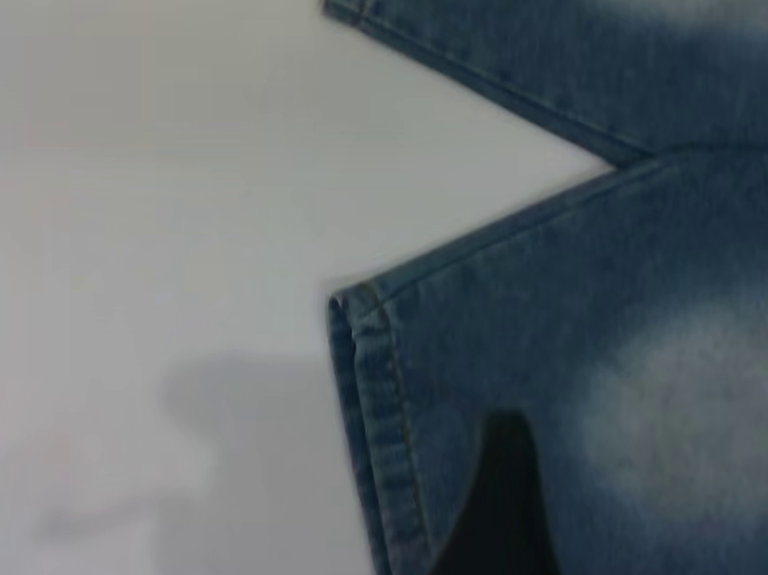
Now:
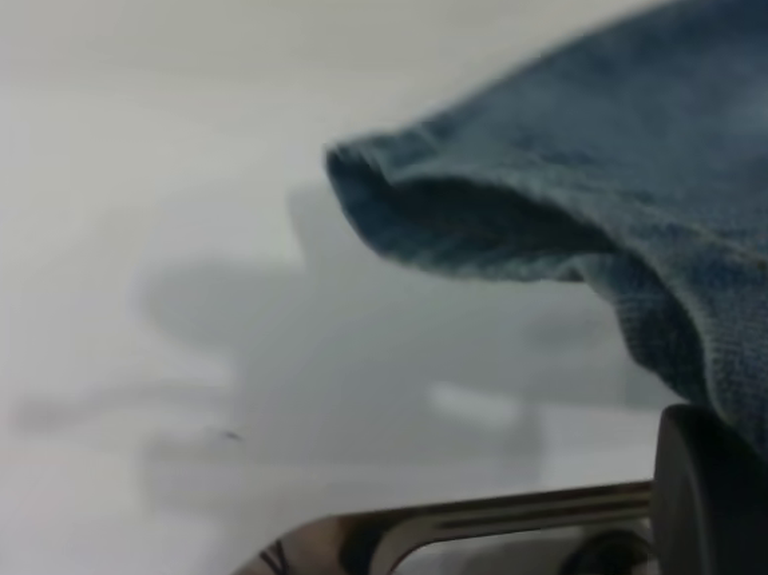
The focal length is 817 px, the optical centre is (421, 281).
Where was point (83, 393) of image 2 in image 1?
out of view
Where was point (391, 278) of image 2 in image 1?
out of view
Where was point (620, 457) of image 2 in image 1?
out of view
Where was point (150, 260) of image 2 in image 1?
out of view
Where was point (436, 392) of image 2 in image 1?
out of view
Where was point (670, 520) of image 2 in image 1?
on the gripper
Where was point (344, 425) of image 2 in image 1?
out of view
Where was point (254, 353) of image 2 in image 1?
out of view
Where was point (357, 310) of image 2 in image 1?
out of view
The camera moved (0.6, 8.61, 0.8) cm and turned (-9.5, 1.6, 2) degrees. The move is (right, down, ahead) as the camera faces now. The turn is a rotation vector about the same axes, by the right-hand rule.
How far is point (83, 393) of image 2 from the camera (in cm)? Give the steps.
Match in image 1: out of view, so can't triangulate
Estimated depth ≈ 28.3 cm
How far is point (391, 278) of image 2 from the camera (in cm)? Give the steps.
Match in image 1: out of view, so can't triangulate
Estimated depth ≈ 30.0 cm
